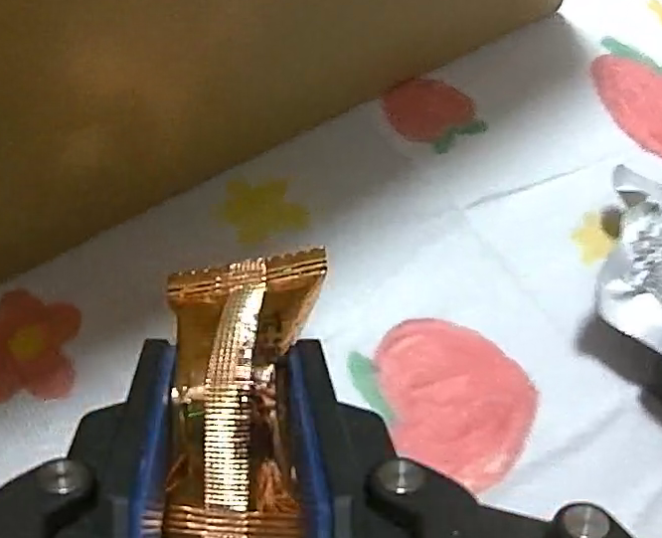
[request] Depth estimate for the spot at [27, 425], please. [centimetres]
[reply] 13.4 cm
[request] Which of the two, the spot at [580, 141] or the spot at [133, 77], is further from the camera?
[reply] The spot at [580, 141]
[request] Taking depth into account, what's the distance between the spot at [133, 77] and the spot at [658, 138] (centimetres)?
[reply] 19.1 cm
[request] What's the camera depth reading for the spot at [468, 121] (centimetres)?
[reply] 20.1 cm
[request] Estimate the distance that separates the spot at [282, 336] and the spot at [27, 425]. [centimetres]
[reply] 6.9 cm
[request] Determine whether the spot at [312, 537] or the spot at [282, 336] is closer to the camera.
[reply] The spot at [312, 537]
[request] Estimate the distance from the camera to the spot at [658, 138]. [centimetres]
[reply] 20.8 cm
